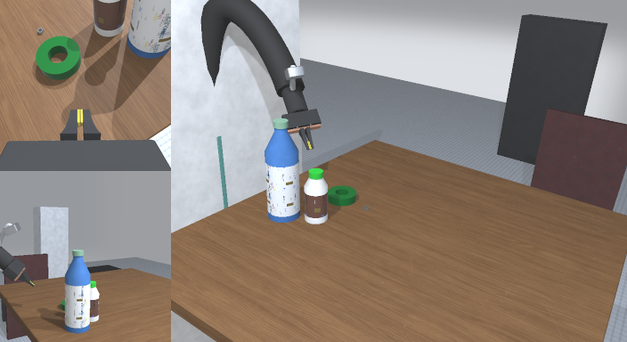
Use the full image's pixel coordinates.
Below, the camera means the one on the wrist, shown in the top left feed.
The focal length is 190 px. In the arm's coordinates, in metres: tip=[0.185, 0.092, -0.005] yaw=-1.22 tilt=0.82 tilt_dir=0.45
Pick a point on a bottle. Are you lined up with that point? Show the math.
Bottle: pixel (109, 6)
Spot straight below the gripper: (87, 130)
Gap right in the image ≈ 0.041 m
Gap up in the image ≈ 0.155 m
Image right, in the arm's axes = (cos(yaw), sin(yaw)) = (cos(-1.22), sin(-1.22)) = (0.344, -0.939)
Image up, in the arm's axes = (-sin(yaw), cos(yaw)) = (0.939, 0.344)
Move = gap right × image right + gap up × image up = 0.041 × (0.344, -0.939) + 0.155 × (0.939, 0.344) = (0.160, 0.015) m
Goal = tip + move = (0.185, 0.092) + (0.160, 0.015) = (0.345, 0.107) m
Length of the move = √(0.160² + 0.015²) = 0.161 m
Lined up (within 0.02 m)? 0.161 ≥ 0.02, so no
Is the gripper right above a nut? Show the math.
Nut: pixel (40, 29)
Spot straight below the gripper: (87, 130)
Gap right in the image ≈ -0.079 m
Gap up in the image ≈ 0.183 m
Image right, in the arm's axes = (cos(yaw), sin(yaw)) = (cos(-1.22), sin(-1.22)) = (0.344, -0.939)
Image up, in the arm's axes = (-sin(yaw), cos(yaw)) = (0.939, 0.344)
Move = gap right × image right + gap up × image up = -0.079 × (0.344, -0.939) + 0.183 × (0.939, 0.344) = (0.145, 0.137) m
Goal = tip + move = (0.185, 0.092) + (0.145, 0.137) = (0.330, 0.229) m
Length of the move = √(0.145² + 0.137²) = 0.199 m
Lined up (within 0.02 m)? 0.199 ≥ 0.02, so no
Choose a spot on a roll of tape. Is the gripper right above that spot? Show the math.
Roll of tape: pixel (55, 48)
Spot straight below the gripper: (87, 130)
Gap right in the image ≈ -0.046 m
Gap up in the image ≈ 0.131 m
Image right, in the arm's axes = (cos(yaw), sin(yaw)) = (cos(-1.22), sin(-1.22)) = (0.344, -0.939)
Image up, in the arm's axes = (-sin(yaw), cos(yaw)) = (0.939, 0.344)
Move = gap right × image right + gap up × image up = -0.046 × (0.344, -0.939) + 0.131 × (0.939, 0.344) = (0.107, 0.088) m
Goal = tip + move = (0.185, 0.092) + (0.107, 0.088) = (0.292, 0.180) m
Length of the move = √(0.107² + 0.088²) = 0.139 m
Lined up (within 0.02 m)? 0.139 ≥ 0.02, so no
